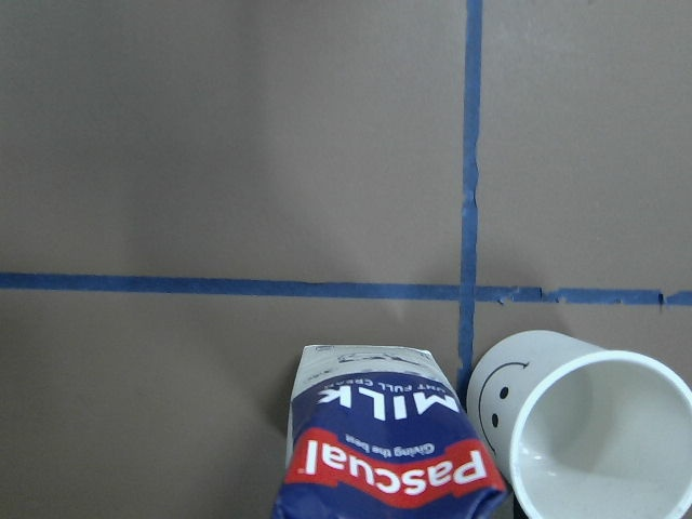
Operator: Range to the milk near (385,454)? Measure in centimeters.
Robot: I'd say 17.4 centimeters.
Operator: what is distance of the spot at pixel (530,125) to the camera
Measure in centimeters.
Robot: That's 30.7 centimeters.
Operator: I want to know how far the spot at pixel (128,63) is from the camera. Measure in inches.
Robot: Maybe 11.5 inches.
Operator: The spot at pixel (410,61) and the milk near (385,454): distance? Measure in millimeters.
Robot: Roughly 228 millimeters in a straight line.
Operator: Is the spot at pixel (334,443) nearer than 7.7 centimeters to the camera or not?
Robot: No.
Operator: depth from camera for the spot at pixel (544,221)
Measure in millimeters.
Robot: Approximately 310 millimeters.
